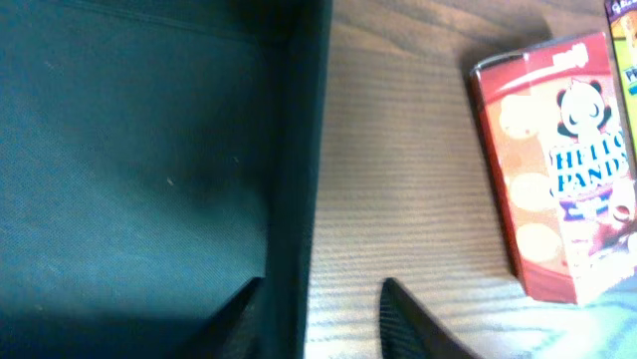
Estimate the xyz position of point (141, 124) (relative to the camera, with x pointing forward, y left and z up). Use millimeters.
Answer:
(145, 81, 25)

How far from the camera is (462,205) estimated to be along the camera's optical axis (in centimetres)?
20.1

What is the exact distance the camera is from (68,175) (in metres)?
0.137

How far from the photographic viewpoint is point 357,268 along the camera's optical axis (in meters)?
0.181

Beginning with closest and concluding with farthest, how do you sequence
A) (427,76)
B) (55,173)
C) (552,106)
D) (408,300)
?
(408,300) → (55,173) → (552,106) → (427,76)

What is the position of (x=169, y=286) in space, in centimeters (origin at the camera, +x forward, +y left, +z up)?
(15.0, 7.1, -5.0)

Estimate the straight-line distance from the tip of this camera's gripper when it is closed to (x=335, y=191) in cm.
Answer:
8.5

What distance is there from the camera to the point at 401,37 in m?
0.185

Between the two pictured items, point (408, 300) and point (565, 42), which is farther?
point (565, 42)

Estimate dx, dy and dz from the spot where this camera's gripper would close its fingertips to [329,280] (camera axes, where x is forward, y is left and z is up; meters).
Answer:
(0.080, -0.006, -0.021)

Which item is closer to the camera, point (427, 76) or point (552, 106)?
point (552, 106)

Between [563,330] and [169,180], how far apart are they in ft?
0.922

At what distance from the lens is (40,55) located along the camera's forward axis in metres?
0.132

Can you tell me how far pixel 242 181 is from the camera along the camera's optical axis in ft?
0.521

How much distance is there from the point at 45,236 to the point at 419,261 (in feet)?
0.611

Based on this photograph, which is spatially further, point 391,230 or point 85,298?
point 391,230

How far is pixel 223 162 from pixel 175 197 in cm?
2.7

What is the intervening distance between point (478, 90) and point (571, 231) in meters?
0.093

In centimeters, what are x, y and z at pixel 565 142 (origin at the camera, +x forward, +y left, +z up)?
(16.9, -12.9, 2.0)

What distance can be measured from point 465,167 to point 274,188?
0.394 feet

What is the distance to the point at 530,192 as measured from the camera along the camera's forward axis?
0.577ft

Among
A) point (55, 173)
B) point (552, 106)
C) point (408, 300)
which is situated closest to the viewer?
point (408, 300)

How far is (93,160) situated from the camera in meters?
0.139

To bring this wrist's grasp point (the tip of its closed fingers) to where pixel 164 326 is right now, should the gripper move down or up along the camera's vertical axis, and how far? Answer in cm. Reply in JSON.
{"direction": "down", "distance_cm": 3.5}

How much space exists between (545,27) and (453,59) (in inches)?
3.23

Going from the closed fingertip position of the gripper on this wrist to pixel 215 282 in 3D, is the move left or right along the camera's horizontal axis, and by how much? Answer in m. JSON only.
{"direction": "left", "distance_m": 0.050}

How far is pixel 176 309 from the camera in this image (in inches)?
5.96
